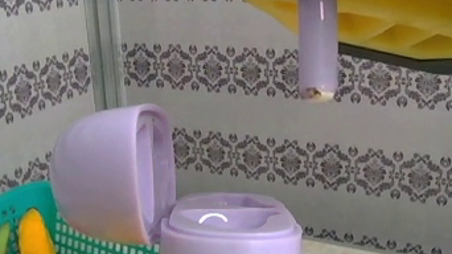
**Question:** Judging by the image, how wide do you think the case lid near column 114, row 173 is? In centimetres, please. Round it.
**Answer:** Around 2 cm

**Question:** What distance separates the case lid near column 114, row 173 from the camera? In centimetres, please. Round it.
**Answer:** Around 8 cm

